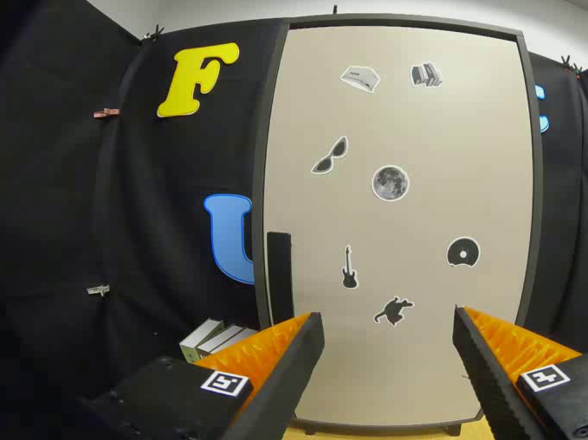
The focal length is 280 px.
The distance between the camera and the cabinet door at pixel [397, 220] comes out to 32 cm.
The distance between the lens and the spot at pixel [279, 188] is 36 cm.
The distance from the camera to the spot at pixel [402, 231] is 32 cm.
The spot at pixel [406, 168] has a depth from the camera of 32 cm.
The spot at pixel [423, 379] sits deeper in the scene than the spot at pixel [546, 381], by 28 cm.
